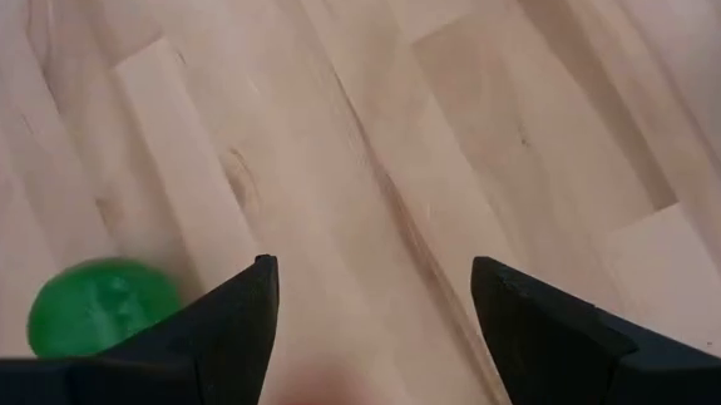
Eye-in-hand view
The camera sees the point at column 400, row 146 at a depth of 0.24 meters.
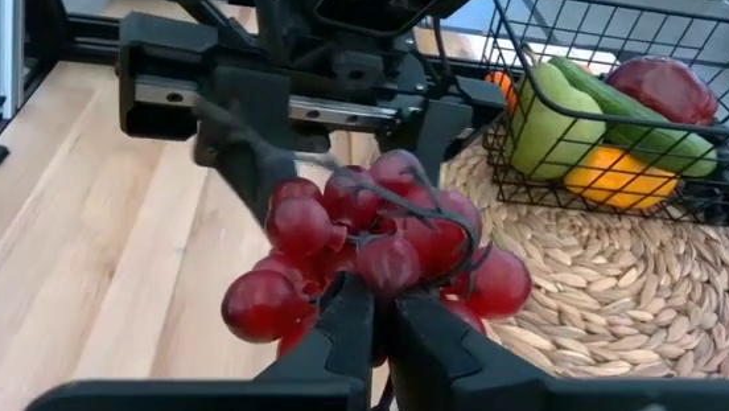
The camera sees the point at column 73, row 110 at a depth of 0.42 meters.
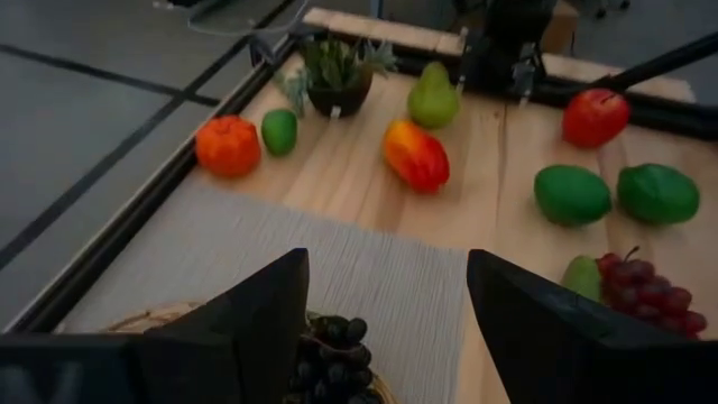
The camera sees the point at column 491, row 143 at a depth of 0.54 meters.
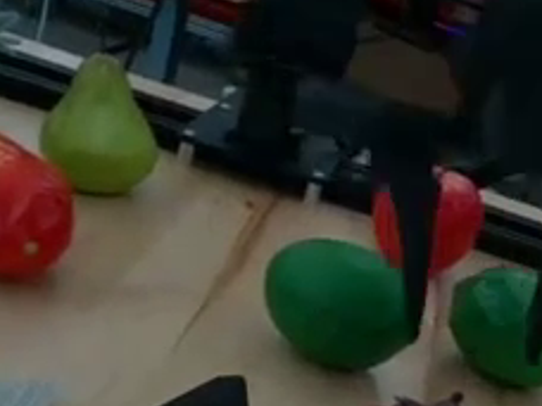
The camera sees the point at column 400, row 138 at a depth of 0.30 meters.
